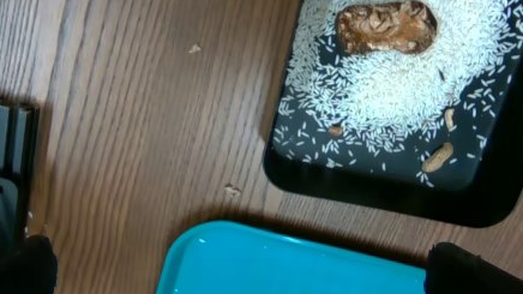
How far must you still advance to be level with the black tray at pixel [474, 201] in inches? Round it. Leave out the unit.
7
In image terms, is the black tray at pixel [474, 201] left of the end effector?
No
